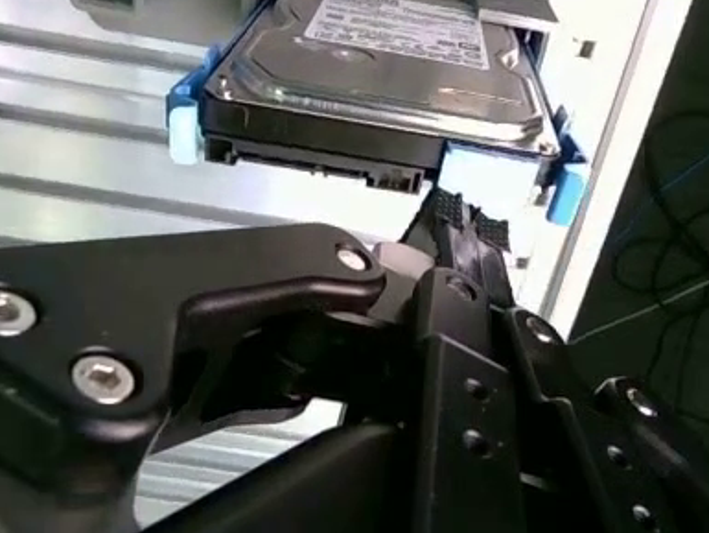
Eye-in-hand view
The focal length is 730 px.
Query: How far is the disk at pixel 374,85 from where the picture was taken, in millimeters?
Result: 213 millimeters, roughly.
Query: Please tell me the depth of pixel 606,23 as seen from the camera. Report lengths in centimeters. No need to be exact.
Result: 33 centimeters, roughly.
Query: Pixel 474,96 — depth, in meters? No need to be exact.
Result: About 0.22 meters from the camera.
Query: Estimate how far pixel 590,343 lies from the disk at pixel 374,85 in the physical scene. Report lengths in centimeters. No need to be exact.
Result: 132 centimeters or so.
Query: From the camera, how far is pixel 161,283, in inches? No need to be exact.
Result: It's roughly 4 inches from the lens.
